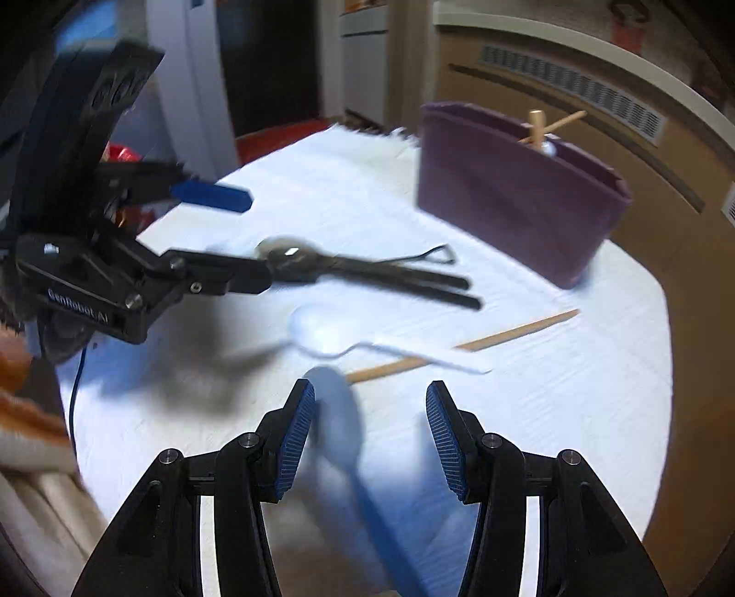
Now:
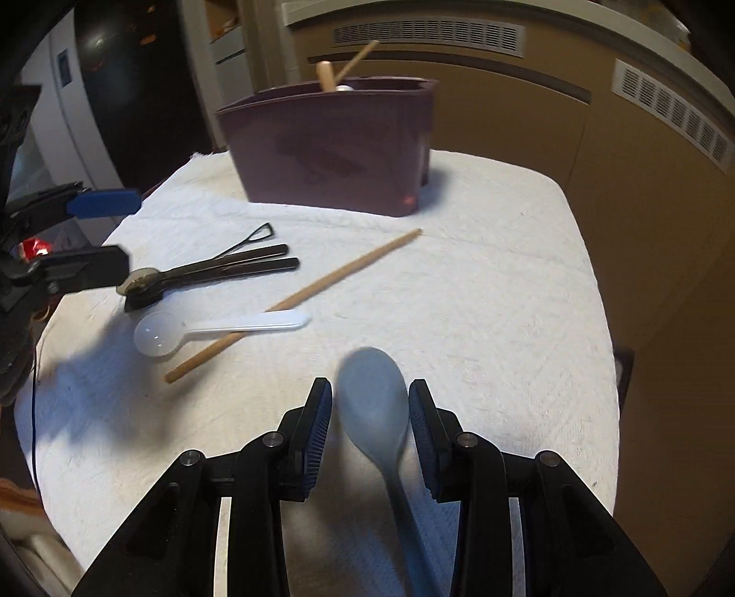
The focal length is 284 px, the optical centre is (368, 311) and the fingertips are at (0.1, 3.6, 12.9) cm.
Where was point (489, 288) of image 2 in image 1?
[614, 380]
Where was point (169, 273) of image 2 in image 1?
[340, 263]
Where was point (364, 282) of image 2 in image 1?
[535, 347]
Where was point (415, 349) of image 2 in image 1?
[563, 418]
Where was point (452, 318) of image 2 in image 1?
[589, 400]
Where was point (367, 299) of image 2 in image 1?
[536, 364]
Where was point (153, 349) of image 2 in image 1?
[314, 342]
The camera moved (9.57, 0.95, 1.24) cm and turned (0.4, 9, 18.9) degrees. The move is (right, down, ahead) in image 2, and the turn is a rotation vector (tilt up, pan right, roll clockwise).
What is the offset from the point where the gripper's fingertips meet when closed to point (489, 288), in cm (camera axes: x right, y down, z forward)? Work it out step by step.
In image 1: (614, 380)
Lens distortion: too large to triangulate
Depth by eye ≈ 17.2 cm
Right of the camera ≈ 7.9 cm
Down from the camera ≈ -1.5 cm
Offset = (right, down, depth) − fingertips = (7.9, -1.5, 17.2) − (0.1, 3.6, 12.9) = (7.8, -5.1, 4.3) cm
Between the fingers? no
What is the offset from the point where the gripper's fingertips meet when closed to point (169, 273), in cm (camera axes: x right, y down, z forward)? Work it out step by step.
In image 1: (340, 263)
Lens distortion: too large to triangulate
Depth by eye ≈ 19.3 cm
Right of the camera ≈ -16.6 cm
Down from the camera ≈ -3.1 cm
Offset = (right, down, depth) − fingertips = (-16.6, -3.1, 19.3) − (0.1, 3.6, 12.9) = (-16.7, -6.7, 6.4) cm
Between the fingers? no
